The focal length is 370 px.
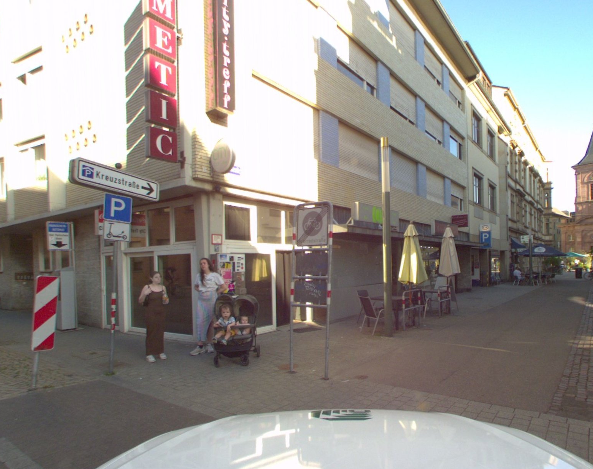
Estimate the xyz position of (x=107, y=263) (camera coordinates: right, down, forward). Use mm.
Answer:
(-4950, 810, 10497)

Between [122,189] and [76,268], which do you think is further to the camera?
[76,268]

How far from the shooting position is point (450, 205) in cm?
1845

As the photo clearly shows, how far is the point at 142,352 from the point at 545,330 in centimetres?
884

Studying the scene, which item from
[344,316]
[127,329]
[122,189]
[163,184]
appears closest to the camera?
[122,189]

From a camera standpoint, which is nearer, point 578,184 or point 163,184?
point 163,184

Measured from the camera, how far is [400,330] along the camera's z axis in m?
8.68

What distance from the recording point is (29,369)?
21.6 feet

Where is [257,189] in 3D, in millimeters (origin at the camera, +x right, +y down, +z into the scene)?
(-803, -961, 8397)

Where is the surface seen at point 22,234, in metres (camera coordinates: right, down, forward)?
(-10.68, 0.07, 16.02)

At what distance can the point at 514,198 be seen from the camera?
32213 mm

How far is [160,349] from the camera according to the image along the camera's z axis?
6.84m

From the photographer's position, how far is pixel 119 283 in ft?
32.3

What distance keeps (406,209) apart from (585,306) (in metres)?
7.80

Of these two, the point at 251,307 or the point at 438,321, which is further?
the point at 438,321

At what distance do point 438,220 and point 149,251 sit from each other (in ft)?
35.5

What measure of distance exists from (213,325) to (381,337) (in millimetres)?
3564

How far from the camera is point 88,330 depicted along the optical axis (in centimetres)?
1033

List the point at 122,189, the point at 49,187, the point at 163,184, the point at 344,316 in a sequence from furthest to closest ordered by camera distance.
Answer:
1. the point at 49,187
2. the point at 344,316
3. the point at 163,184
4. the point at 122,189

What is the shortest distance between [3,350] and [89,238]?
11.3 ft

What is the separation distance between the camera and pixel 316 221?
5.74 meters

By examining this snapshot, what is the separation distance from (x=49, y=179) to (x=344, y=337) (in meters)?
9.44

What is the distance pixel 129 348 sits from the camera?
7803 mm
